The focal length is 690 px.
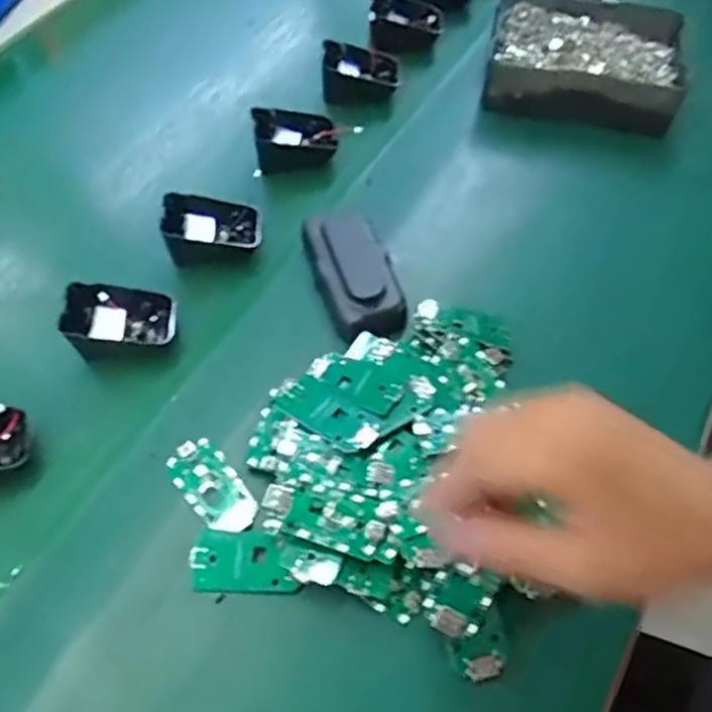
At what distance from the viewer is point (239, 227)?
1.672 feet

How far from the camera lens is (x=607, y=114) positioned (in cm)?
56.8

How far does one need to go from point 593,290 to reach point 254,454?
1.454ft

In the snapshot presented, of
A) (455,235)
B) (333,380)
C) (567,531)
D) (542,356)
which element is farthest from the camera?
(542,356)

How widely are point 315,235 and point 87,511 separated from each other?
232mm

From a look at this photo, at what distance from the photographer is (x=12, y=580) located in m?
0.385

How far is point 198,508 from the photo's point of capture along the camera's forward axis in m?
0.393

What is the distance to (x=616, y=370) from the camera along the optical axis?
77.3 cm

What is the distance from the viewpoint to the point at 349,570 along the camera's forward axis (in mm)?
363

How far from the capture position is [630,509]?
0.248 meters

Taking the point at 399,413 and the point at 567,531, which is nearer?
the point at 567,531

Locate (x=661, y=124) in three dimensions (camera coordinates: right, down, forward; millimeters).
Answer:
(254, -192, 570)

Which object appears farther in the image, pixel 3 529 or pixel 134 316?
pixel 134 316

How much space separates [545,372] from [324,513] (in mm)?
489

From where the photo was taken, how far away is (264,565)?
374mm

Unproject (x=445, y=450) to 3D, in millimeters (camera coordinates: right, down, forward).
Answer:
(51, 54, 394)

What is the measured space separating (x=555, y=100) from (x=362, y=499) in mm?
385

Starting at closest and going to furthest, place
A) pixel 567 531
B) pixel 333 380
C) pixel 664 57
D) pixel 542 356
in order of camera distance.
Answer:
pixel 567 531 → pixel 333 380 → pixel 664 57 → pixel 542 356

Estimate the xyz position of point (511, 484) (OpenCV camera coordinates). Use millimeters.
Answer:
(60, 49, 263)

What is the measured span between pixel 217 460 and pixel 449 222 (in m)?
0.378

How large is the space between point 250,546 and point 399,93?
16.99 inches

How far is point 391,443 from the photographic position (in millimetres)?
404

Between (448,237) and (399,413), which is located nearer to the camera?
(399,413)
